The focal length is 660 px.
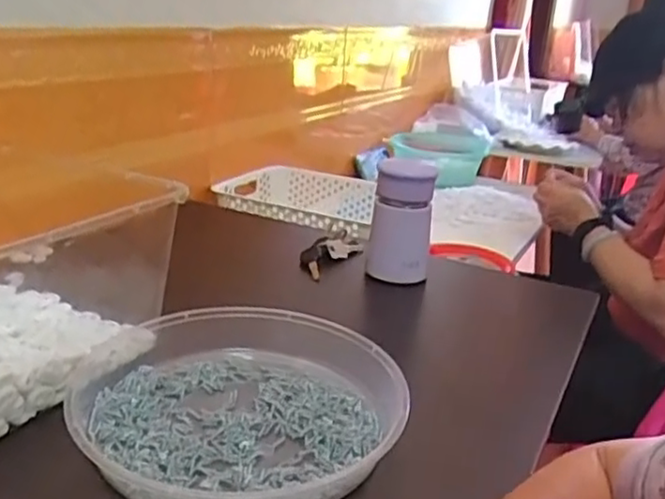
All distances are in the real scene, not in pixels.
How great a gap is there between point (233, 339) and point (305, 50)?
880 mm

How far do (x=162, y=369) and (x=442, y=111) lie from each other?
1554mm

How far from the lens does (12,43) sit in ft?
2.461

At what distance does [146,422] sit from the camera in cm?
47.8

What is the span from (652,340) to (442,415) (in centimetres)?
33.8

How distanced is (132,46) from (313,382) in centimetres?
63.4

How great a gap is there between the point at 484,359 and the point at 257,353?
382 mm

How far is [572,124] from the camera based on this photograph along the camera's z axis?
3.848 feet

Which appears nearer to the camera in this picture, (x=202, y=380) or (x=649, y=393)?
(x=202, y=380)

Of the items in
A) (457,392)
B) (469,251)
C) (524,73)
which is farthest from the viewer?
(524,73)

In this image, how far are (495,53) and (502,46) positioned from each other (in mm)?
59

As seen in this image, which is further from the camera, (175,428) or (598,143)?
(598,143)

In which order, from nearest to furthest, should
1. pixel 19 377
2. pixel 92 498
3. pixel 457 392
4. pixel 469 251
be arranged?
pixel 92 498 → pixel 19 377 → pixel 457 392 → pixel 469 251

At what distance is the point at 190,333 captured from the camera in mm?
577

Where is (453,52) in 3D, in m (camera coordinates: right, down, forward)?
(0.391, -0.636, 2.147)

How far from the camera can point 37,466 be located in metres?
0.443

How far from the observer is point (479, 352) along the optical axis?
0.847m

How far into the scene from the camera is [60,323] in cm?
54.6

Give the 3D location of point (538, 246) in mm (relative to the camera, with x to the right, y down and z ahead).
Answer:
(417, -7, 1341)

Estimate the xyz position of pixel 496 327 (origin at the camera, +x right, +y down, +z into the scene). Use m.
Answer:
(0.201, 0.096, 0.812)

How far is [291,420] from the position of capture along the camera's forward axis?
0.489 metres

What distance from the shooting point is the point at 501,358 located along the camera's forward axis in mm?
850
